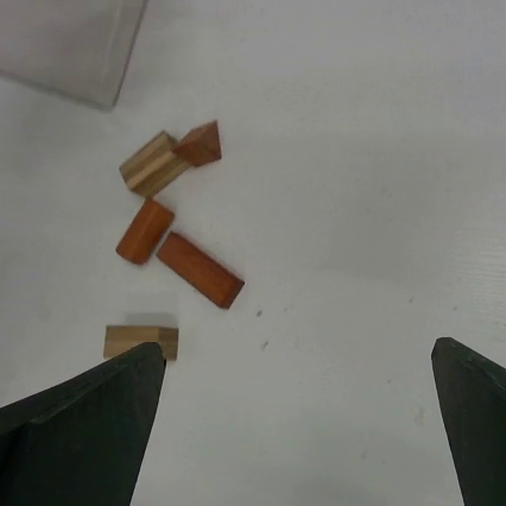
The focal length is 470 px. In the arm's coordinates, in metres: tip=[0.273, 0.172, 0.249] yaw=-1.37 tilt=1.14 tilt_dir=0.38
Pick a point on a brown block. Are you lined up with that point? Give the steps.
Brown block: pixel (181, 254)
Spot straight below the gripper: (416, 376)
Gap right in the image ≈ -0.200 m
Gap up in the image ≈ 0.112 m
Image right, in the arm's axes = (cos(yaw), sin(yaw)) = (cos(-1.37), sin(-1.37)) = (0.199, -0.980)
Image up, in the arm's axes = (-sin(yaw), cos(yaw)) = (0.980, 0.199)
Move = gap right × image right + gap up × image up = -0.200 × (0.199, -0.980) + 0.112 × (0.980, 0.199) = (0.070, 0.218) m
Goal = tip + move = (0.273, 0.172) + (0.070, 0.218) = (0.343, 0.390) m
Distance to move = √(0.070² + 0.218²) = 0.229 m
Lined up (within 0.02 m)? 0.229 ≥ 0.02, so no
